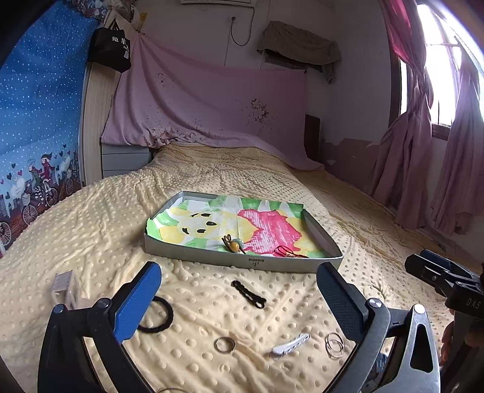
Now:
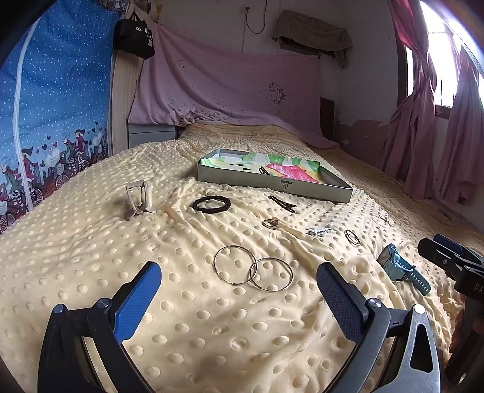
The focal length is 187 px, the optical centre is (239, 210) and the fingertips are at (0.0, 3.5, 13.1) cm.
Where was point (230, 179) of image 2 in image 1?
[184, 256]
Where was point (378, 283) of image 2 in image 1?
out of view
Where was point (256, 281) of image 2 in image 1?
out of view
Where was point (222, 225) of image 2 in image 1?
[159, 361]
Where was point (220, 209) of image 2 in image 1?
[158, 327]
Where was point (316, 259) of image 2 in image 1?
out of view
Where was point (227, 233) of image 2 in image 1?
[165, 371]
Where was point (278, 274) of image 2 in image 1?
out of view
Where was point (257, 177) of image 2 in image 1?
[217, 256]
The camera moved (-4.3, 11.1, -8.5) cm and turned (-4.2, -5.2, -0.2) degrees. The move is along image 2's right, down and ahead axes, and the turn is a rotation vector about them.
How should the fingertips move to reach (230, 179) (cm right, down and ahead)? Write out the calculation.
In image 1: (184, 256)
Lens distortion: small
With the camera's turn undone = (184, 256) rotated by (4.2, 5.2, 0.2) degrees = (203, 241)
Parallax in y = 241 - 179 = 62 px
Pixels from centre = 241 - 210 = 31 px
Depth = (focal length * move down - pixels from centre * move ahead) / parallax = (187 * 11.1 - 31 * (-8.5)) / 62 = (2075.7 - (-263.5)) / 62 = 2339.2 / 62 = 37.7 cm
Right of the camera ≈ -1.7 cm
Down from the camera ≈ -6.4 cm
From the fingertips = (right, down, depth) - fingertips = (-1.7, -6.4, 37.7) - (0.0, 3.5, 13.1) = (-1.7, -9.9, 24.6) cm
Is that point where the fingertips would close? no
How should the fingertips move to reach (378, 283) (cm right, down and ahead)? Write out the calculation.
In image 1: out of view, so can't triangulate
Estimated depth ≈ 15.5 cm
Right of the camera ≈ 15.7 cm
Down from the camera ≈ 8.2 cm
From the fingertips = (right, down, depth) - fingertips = (15.7, 8.2, 15.5) - (0.0, 3.5, 13.1) = (15.7, 4.7, 2.4) cm
Is that point where the fingertips would close? no
